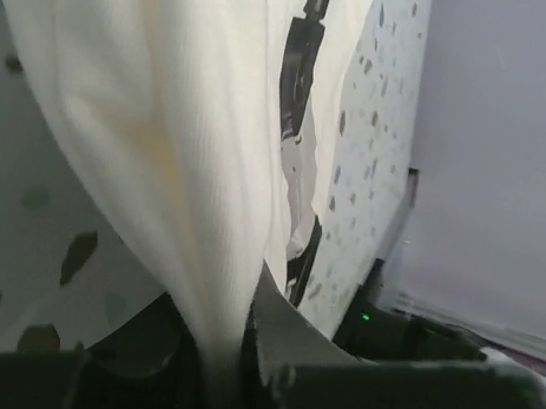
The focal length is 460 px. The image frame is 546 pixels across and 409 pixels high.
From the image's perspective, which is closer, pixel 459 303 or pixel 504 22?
pixel 504 22

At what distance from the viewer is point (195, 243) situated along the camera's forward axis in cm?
8.7

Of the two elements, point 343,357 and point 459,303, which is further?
point 459,303

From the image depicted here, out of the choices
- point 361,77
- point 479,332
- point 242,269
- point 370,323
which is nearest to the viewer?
point 242,269

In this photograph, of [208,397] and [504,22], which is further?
[504,22]

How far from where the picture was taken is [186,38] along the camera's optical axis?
79mm

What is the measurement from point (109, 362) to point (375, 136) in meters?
0.43

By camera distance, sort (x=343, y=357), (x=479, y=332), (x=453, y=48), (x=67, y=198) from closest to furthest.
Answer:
1. (x=343, y=357)
2. (x=67, y=198)
3. (x=453, y=48)
4. (x=479, y=332)

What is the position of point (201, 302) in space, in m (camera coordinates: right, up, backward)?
(-0.014, -0.018, -0.087)

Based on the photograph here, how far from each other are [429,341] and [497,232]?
31.3 centimetres

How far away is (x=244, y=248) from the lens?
0.297 ft

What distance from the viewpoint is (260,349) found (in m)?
0.07

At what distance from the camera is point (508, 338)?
0.84 meters

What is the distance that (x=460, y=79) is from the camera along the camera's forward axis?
63.5cm

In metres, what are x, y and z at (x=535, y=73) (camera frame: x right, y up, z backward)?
(0.336, 0.168, -0.588)

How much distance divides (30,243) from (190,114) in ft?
0.26

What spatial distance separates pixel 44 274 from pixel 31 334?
0.064ft

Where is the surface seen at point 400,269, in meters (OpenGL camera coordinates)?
(0.235, -0.119, -0.865)

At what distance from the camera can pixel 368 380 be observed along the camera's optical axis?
0.04 metres

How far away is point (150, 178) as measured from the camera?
8.5 centimetres

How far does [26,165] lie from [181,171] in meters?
0.06

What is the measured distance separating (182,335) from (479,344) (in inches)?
20.16

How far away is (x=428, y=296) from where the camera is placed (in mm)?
912
